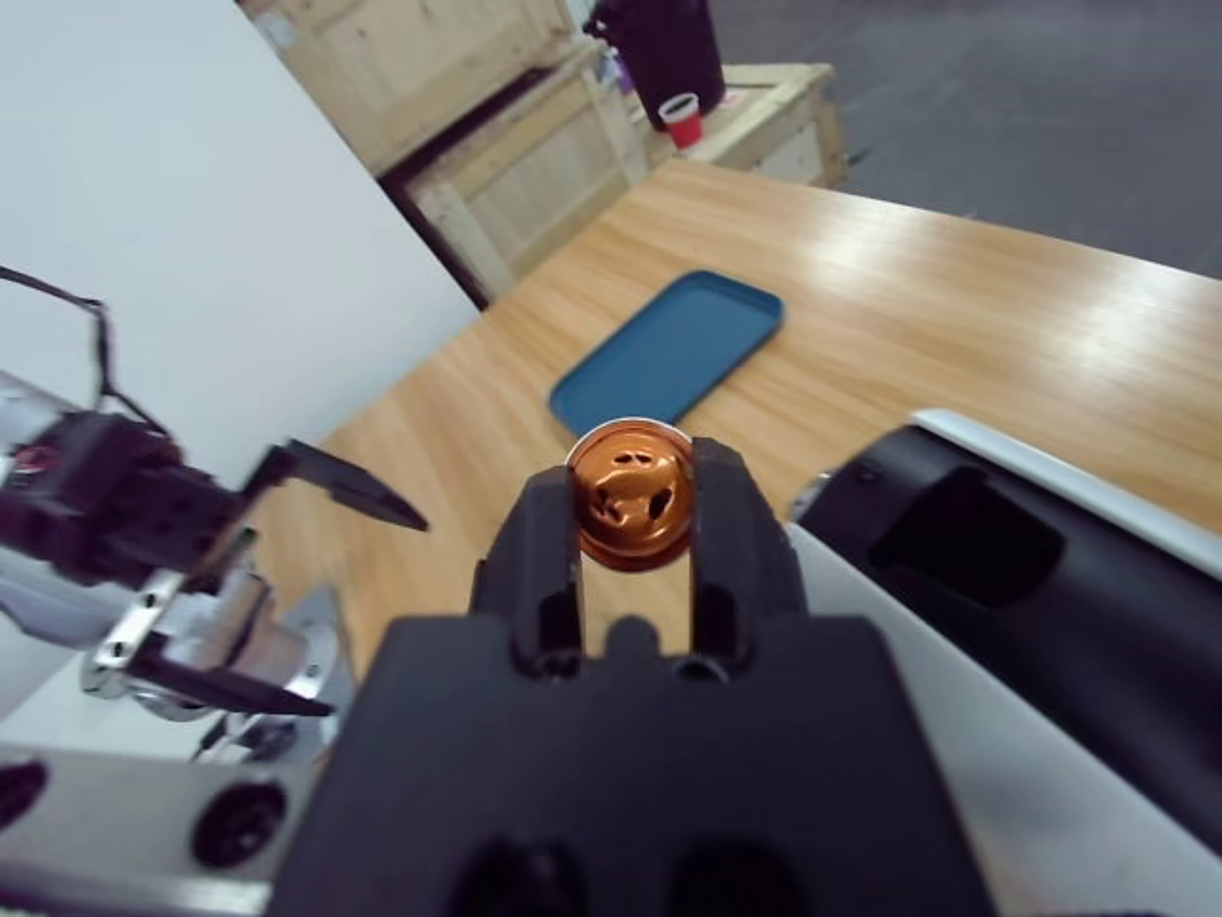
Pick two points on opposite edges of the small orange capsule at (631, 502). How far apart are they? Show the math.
True span: about 3.1 cm
Opposite edges: (631, 419), (631, 572)
Span in pixels = 572 - 419 = 153 px
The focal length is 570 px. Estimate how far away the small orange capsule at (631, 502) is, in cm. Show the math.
Depth = focal length * true span / span in pixels = 570 * 3.1 / 153 = 11.5 cm
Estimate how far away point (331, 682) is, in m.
0.500
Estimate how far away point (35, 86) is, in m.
0.522
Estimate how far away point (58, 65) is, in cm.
52.6
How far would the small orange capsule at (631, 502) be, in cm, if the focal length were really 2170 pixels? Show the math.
Depth = focal length * true span / span in pixels = 2170 * 3.1 / 153 = 44.0 cm
